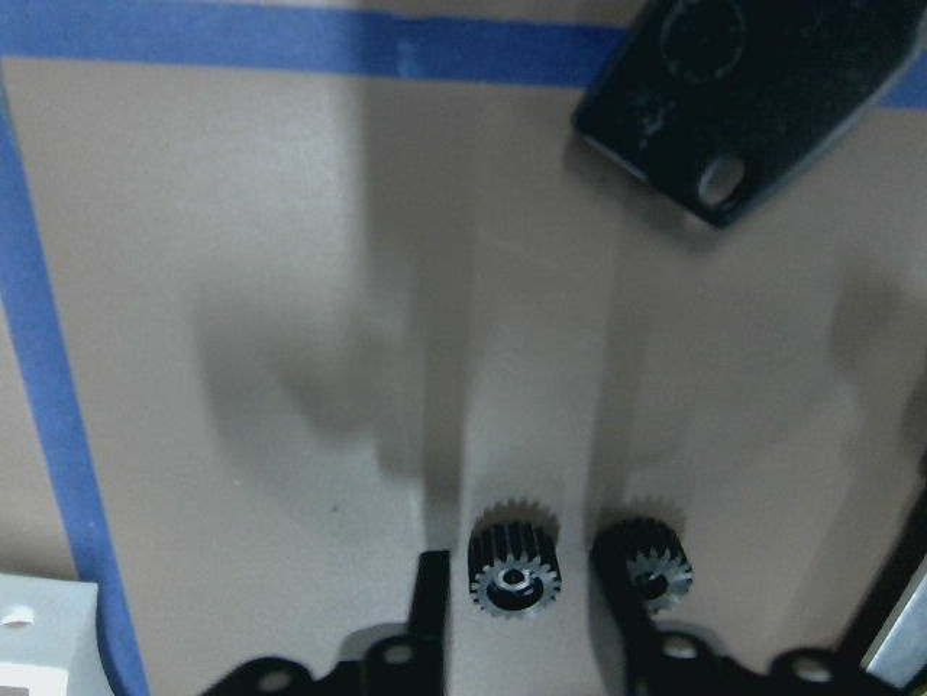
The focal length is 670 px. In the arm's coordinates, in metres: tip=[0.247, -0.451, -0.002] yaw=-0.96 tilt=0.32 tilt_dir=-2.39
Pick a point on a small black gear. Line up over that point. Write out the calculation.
Small black gear: pixel (514, 580)
Going straight down, the gripper lands at: (519, 591)
Offset right in the picture ≈ -0.001 m
Offset up in the picture ≈ 0.003 m
Picture right, in the arm's axes = (cos(yaw), sin(yaw)) = (cos(-0.96), sin(-0.96)) = (0.574, -0.819)
Picture up, in the arm's axes = (-sin(yaw), cos(yaw)) = (0.819, 0.574)
Move = offset right * picture right + offset up * picture up = -0.001 * (0.574, -0.819) + 0.003 * (0.819, 0.574) = (0.002, 0.003) m
Goal = tip + move = (0.247, -0.451) + (0.002, 0.003) = (0.249, -0.448) m
Distance to move = sqrt(0.002^2 + 0.003^2) = 0.004 m
Already lined up (within 0.02 m)? 0.004 < 0.02, so yes
